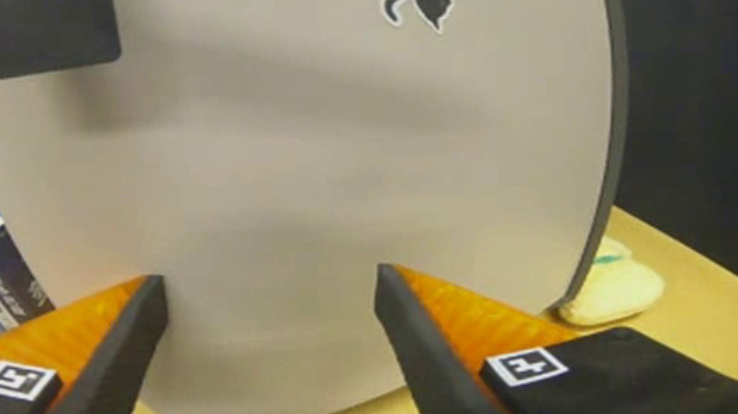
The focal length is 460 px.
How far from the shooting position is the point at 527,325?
11.8 centimetres

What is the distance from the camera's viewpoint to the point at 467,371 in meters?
0.098

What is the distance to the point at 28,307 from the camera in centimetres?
39.4

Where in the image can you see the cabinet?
(279,164)

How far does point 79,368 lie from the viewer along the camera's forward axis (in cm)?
8.6

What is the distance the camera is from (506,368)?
0.092 meters

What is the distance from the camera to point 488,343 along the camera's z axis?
11.1cm
